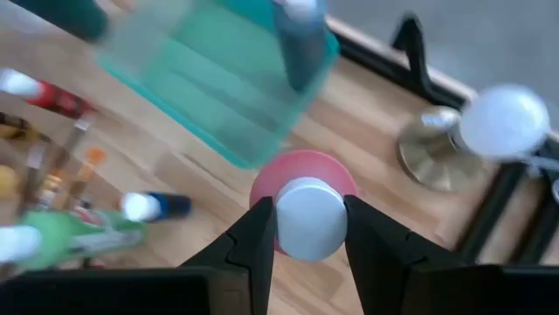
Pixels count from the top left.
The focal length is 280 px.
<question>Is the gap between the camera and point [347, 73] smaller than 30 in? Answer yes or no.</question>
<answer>Yes</answer>
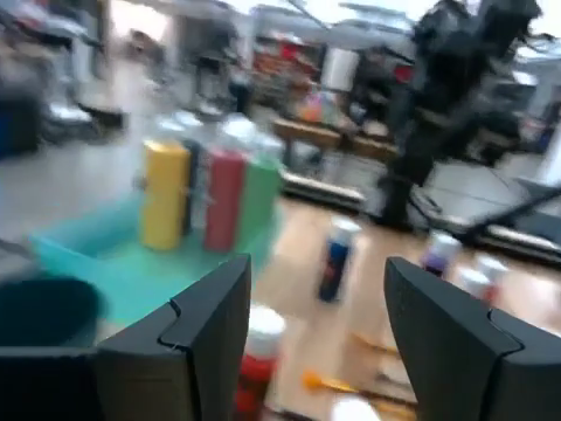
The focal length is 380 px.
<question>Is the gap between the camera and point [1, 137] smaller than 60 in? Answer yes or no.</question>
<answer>No</answer>
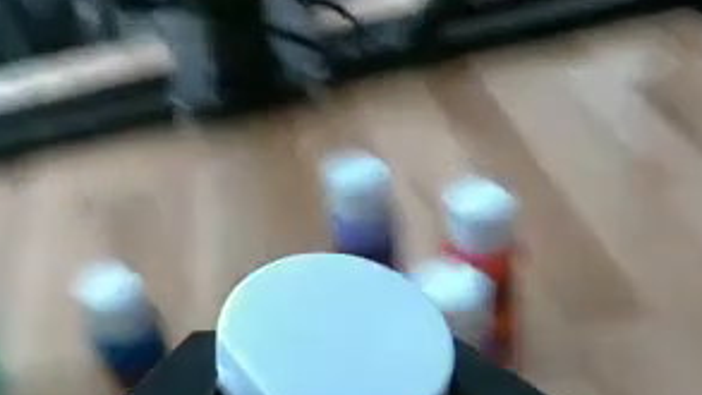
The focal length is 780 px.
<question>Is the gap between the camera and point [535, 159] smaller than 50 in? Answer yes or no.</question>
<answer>Yes</answer>
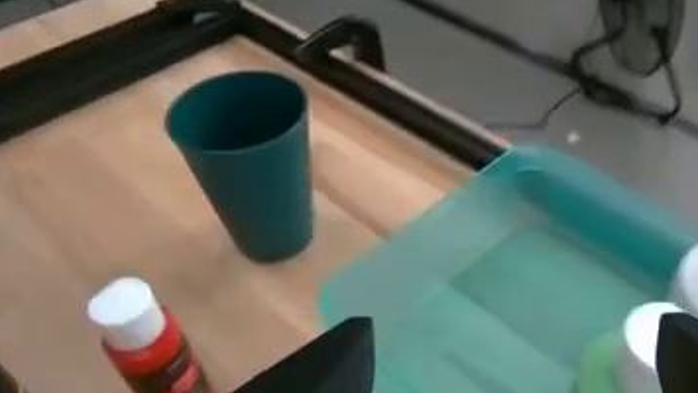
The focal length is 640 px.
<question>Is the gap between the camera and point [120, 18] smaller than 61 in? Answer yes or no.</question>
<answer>Yes</answer>
